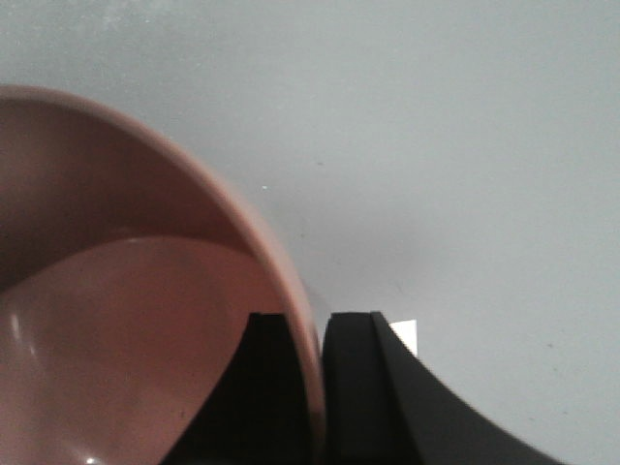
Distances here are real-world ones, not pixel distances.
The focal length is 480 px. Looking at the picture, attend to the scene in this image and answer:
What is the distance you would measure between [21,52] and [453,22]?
156 mm

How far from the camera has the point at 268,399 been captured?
0.266 feet

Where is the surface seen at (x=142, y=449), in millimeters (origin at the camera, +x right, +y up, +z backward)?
(-52, -72, -152)

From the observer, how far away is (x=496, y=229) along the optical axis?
183 mm

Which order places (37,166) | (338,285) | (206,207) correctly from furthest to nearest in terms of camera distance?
(338,285), (206,207), (37,166)

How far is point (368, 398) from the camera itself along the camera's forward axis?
8.3 cm

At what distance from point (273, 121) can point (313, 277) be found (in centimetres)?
5.9

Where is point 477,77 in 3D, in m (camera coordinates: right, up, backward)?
(0.065, 0.055, -0.183)

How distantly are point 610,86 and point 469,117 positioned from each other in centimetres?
5.8

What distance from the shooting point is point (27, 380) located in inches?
5.95

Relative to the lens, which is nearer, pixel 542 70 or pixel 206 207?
pixel 206 207

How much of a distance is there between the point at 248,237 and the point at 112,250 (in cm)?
4.4

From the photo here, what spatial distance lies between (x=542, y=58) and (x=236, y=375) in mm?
168

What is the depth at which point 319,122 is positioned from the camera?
0.177 m

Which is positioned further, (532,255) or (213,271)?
(532,255)

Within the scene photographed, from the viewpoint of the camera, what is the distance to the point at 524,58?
0.605 feet

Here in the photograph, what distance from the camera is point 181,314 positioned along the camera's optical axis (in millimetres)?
155

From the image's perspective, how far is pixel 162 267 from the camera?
155 mm

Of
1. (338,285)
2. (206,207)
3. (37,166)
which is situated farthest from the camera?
(338,285)

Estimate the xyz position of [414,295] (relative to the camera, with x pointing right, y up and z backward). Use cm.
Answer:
(4.0, -2.8, -18.0)

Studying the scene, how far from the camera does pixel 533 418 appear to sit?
184 mm

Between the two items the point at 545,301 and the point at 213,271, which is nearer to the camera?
the point at 213,271

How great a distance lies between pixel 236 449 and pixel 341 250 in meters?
0.113
